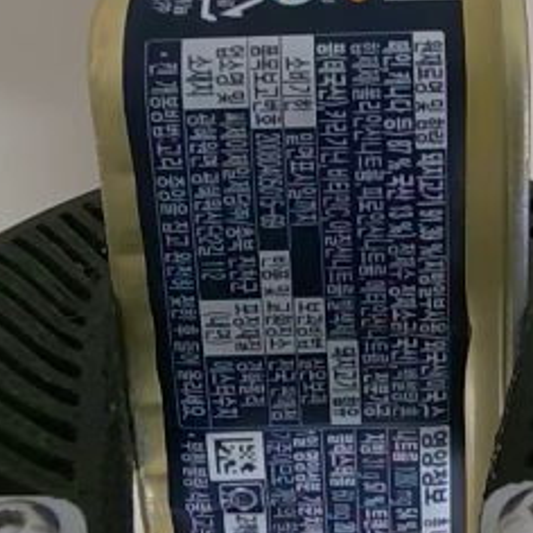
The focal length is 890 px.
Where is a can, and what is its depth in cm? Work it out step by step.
Position in the image: (315, 127)
Edges: (119, 315), (524, 275)
Size in the image = sqrt((524 - 119)^2 + (315 - 275)^2) = 407 px
Actual size ≈ 4.5 cm
Distance = focal length * actual size / size in the image = 890 * 4.5 / 407 = 9.8 cm
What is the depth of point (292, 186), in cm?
9.6
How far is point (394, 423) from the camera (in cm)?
10.2
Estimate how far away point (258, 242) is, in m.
0.10
